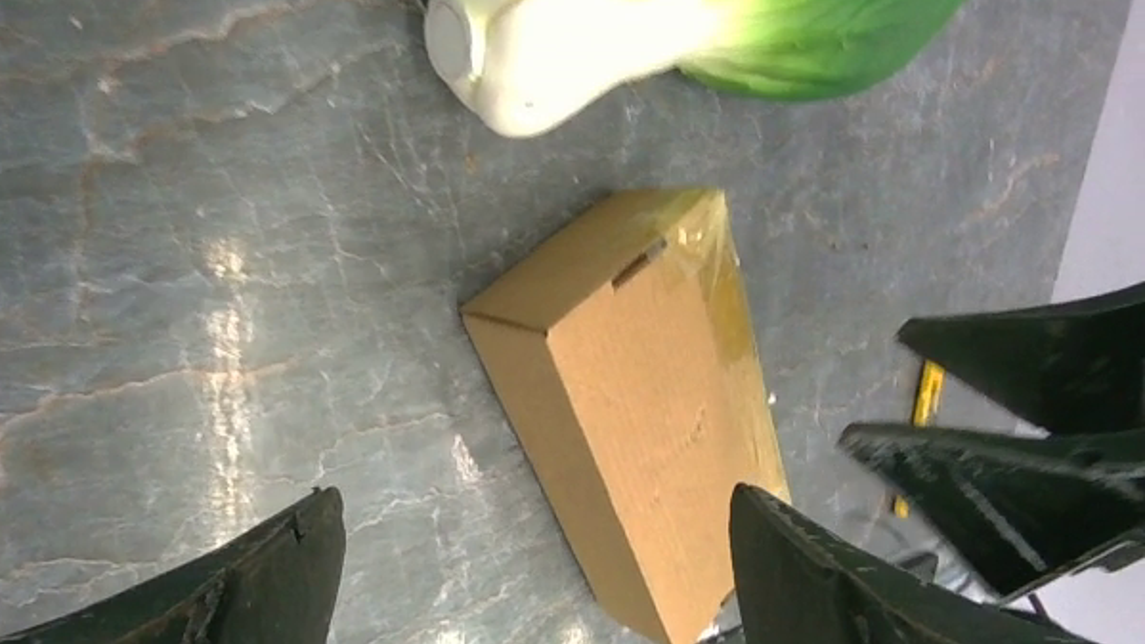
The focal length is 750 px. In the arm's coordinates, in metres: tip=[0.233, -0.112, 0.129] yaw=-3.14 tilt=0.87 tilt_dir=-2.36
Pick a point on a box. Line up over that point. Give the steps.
Box: at (612, 341)
Going straight down, the gripper lands at: (289, 381)
Gap right in the image ≈ 0.092 m
Gap up in the image ≈ 0.009 m
Image right, in the arm's axes = (cos(yaw), sin(yaw)) = (cos(-3.14), sin(-3.14)) = (-1.000, -0.002)
Image up, in the arm's axes = (-sin(yaw), cos(yaw)) = (0.002, -1.000)
Move = gap right · image right + gap up · image up = 0.092 · (-1.000, -0.002) + 0.009 · (0.002, -1.000) = (-0.092, -0.009) m
Target = tip + move = (0.233, -0.112) + (-0.092, -0.009) = (0.141, -0.121) m
Length of the move = √((-0.092)² + (-0.009)²) = 0.092 m
Lined up to begin with (within 0.02 m)? 0.092 ≥ 0.02, so no
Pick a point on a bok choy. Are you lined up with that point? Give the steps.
Bok choy: at (536, 29)
Going straight down, the gripper lands at: (289, 381)
Gap right in the image ≈ 0.055 m
Gap up in the image ≈ 0.101 m
Image right, in the arm's axes = (cos(yaw), sin(yaw)) = (cos(-3.14), sin(-3.14)) = (-1.000, -0.002)
Image up, in the arm's axes = (-sin(yaw), cos(yaw)) = (0.002, -1.000)
Move = gap right · image right + gap up · image up = 0.055 · (-1.000, -0.002) + 0.101 · (0.002, -1.000) = (-0.055, -0.101) m
Target = tip + move = (0.233, -0.112) + (-0.055, -0.101) = (0.178, -0.213) m
Length of the move = √((-0.055)² + (-0.101)²) = 0.115 m
Lined up (within 0.02 m)? 0.115 ≥ 0.02, so no
